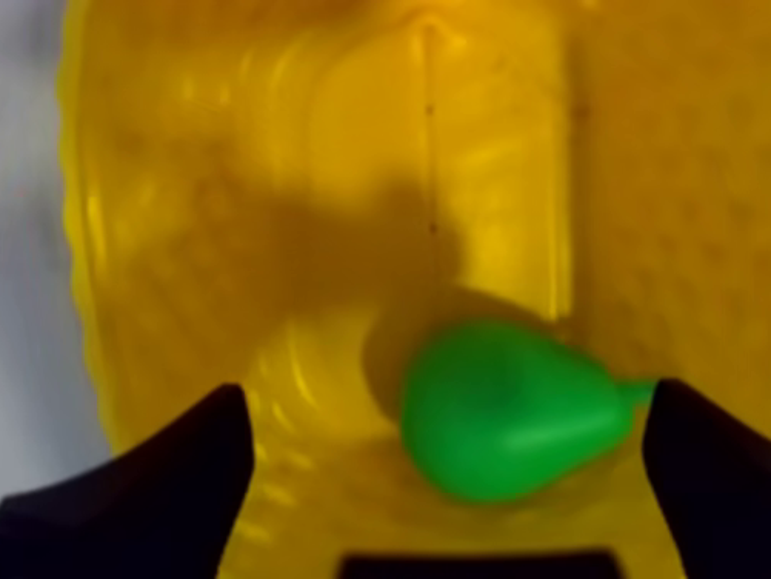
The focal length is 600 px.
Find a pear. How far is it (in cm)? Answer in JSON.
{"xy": [502, 408], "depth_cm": 19.1}
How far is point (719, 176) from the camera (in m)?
0.171
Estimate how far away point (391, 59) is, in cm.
21.5
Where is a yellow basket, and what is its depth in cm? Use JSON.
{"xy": [694, 231], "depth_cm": 18.6}
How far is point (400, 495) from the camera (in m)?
0.229
